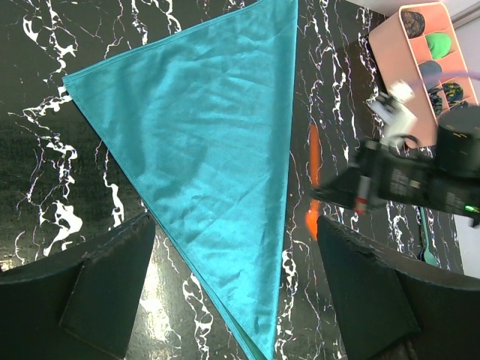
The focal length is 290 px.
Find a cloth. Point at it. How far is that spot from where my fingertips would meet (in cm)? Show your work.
Where the fingertips would meet: pixel (237, 220), depth ~ 14.9 cm
Cloth: pixel (439, 41), depth ~ 68.1 cm
Ahead = object depth - fingertip depth = 68.1 - 14.9 = 53.2 cm
Right of the fingertips ~ 46.8 cm
Down from the fingertips ~ -35.2 cm
Straight-line distance = sqrt(ahead**2 + right**2 + down**2) = sqrt(53.2**2 + 46.8**2 + (-35.2)**2) = 79.1 cm
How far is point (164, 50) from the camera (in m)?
0.405
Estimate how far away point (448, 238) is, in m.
0.731
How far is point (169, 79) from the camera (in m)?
0.403
